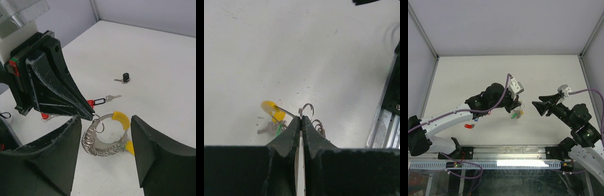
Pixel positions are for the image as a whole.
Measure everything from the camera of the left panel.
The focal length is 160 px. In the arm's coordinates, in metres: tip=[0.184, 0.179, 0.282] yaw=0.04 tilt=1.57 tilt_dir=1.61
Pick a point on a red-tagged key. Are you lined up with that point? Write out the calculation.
Red-tagged key: pixel (101, 100)
Spot straight below the gripper: (138, 182)
Gap right in the picture ≈ -0.093 m
Gap up in the picture ≈ 0.255 m
Picture right, in the arm's axes = (cos(yaw), sin(yaw)) = (cos(0.04), sin(0.04)) = (0.999, 0.040)
Picture up, in the arm's axes = (-sin(yaw), cos(yaw)) = (-0.040, 0.999)
Move = gap right × picture right + gap up × picture up = -0.093 × (0.999, 0.040) + 0.255 × (-0.040, 0.999) = (-0.103, 0.251) m
New position = tip + move = (0.184, 0.179) + (-0.103, 0.251) = (0.081, 0.430) m
Length of the move = √((-0.103)² + 0.251²) = 0.271 m
Lined up (within 0.02 m)? 0.271 ≥ 0.02, so no
